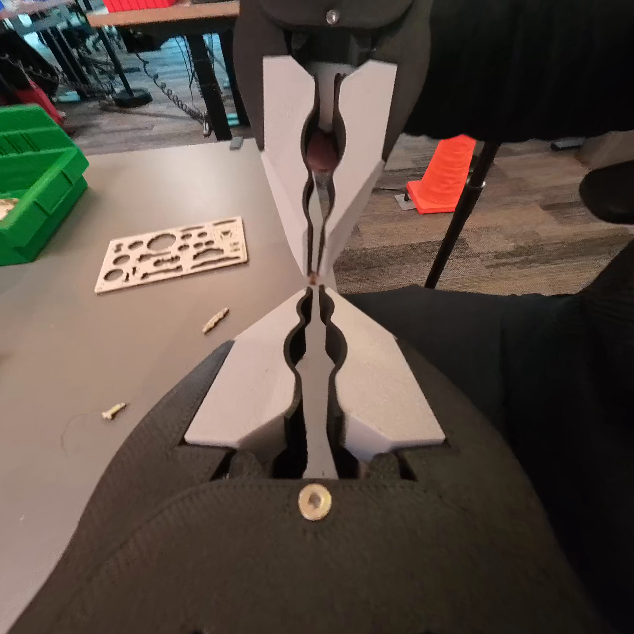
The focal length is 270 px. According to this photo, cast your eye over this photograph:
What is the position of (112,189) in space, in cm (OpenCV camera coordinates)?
(-32.3, -20.1, 41.9)

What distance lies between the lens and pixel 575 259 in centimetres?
121.2

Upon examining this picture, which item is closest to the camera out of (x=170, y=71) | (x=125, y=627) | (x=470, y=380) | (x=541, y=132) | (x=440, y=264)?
(x=125, y=627)

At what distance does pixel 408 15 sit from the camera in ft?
0.39

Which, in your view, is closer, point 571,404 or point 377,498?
point 377,498

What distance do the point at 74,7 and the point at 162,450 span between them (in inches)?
186.87

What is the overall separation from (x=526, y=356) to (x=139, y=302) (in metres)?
0.36

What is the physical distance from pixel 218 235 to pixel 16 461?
0.878 feet

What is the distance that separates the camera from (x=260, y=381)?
7.9 centimetres

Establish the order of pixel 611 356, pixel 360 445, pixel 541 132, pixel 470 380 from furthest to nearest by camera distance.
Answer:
1. pixel 541 132
2. pixel 470 380
3. pixel 611 356
4. pixel 360 445

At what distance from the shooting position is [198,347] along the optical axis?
0.799 feet

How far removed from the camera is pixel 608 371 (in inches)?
5.72

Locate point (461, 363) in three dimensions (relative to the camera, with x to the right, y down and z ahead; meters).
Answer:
(0.123, 0.039, 0.225)

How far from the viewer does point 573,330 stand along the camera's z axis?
18.5 cm

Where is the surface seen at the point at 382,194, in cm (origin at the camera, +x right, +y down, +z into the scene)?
(38.8, -72.5, 158.1)

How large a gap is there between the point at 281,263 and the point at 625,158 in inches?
95.93

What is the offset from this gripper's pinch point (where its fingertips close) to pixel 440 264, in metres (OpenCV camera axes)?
(0.317, -0.120, 0.529)

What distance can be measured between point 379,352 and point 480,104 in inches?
10.00

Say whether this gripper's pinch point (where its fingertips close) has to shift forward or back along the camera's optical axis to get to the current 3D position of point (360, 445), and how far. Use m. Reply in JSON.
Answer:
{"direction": "back", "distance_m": 0.083}

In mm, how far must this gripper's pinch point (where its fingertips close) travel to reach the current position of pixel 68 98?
4590

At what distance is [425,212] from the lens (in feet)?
4.72

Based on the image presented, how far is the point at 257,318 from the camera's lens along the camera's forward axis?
0.850 ft

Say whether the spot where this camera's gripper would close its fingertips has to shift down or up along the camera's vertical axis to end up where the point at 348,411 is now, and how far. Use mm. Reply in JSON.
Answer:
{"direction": "down", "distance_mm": 40}

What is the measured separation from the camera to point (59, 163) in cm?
36.6

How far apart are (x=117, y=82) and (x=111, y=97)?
1.159ft

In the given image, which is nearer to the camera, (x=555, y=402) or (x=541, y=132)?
(x=555, y=402)

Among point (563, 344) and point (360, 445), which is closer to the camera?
point (360, 445)
